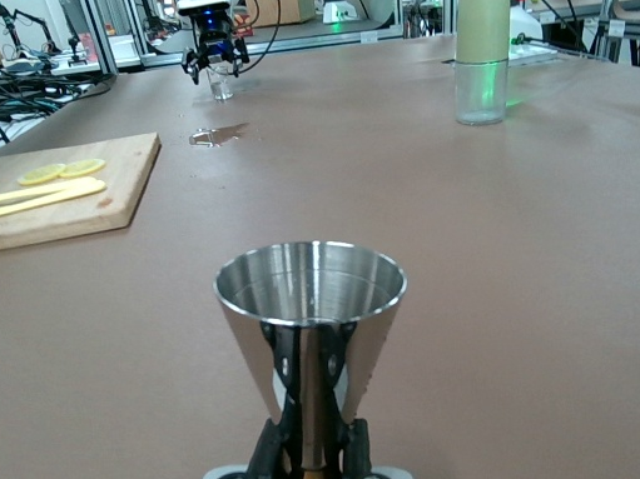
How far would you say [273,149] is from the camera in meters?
0.69

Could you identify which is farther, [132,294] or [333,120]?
[333,120]

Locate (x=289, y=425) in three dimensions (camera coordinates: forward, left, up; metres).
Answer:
(0.125, 0.008, -0.049)

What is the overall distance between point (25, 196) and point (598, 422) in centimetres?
58.3

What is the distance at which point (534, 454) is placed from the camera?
8.11 inches

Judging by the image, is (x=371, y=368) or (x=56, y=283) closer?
(x=371, y=368)

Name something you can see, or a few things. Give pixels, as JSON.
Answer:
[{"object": "jigger", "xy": [312, 317]}]

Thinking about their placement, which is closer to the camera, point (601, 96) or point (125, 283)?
point (125, 283)

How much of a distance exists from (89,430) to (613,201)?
437mm

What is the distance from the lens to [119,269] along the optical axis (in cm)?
41.9

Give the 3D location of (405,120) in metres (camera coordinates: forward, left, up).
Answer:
(0.751, -0.132, 0.183)

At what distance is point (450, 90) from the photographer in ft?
2.98

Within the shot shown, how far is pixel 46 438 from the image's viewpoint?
0.25m

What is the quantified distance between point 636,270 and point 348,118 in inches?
22.04

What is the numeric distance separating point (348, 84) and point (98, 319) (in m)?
0.86

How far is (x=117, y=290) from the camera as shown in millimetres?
386

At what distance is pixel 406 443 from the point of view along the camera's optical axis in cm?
22.1

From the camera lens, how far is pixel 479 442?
216 mm
